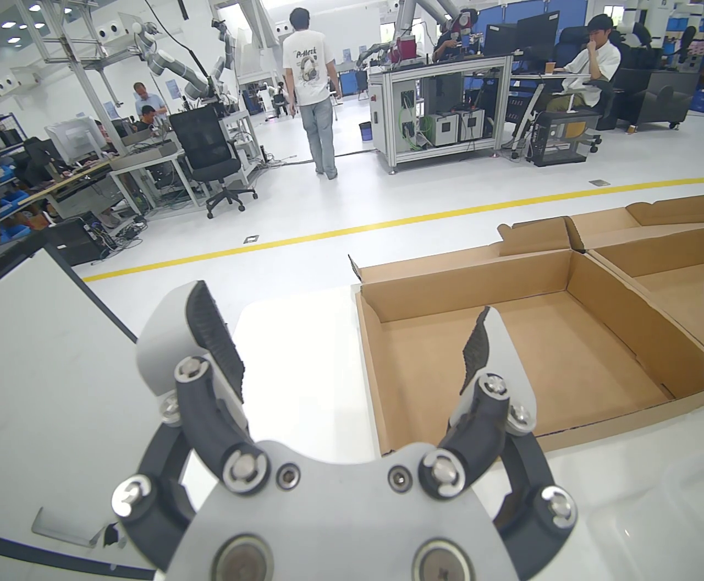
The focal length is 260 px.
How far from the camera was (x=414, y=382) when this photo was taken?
32.0 centimetres

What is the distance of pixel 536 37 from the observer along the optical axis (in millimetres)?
2070

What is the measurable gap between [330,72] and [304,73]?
0.850ft

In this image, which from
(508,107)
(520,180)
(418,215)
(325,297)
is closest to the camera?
(325,297)

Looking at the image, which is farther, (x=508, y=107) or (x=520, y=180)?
(x=508, y=107)

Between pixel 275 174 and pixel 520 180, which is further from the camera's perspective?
pixel 275 174

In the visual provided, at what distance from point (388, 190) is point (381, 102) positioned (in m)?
0.920

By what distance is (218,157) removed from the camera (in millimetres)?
2741

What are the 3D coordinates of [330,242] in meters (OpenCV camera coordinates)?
(-0.093, -0.392, 2.004)

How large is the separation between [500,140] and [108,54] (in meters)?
4.907

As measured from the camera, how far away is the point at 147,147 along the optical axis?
3.004m

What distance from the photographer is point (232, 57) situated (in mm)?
3347

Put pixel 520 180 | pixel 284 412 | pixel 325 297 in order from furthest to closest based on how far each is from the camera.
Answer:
1. pixel 520 180
2. pixel 325 297
3. pixel 284 412

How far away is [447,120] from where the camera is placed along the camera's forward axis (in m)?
2.544

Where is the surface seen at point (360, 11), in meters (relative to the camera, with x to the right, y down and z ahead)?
(0.289, -4.760, 4.120)

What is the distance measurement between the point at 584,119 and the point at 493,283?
3.237 m

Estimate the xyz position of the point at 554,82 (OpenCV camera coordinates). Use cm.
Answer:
(209.6, -209.4, 238.2)

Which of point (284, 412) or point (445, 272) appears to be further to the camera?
point (445, 272)

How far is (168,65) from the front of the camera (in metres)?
2.430

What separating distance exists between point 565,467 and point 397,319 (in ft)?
0.807

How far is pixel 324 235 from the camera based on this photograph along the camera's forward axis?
6.856 ft

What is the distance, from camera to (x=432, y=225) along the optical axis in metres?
1.945

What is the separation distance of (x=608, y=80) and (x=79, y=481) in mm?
4019
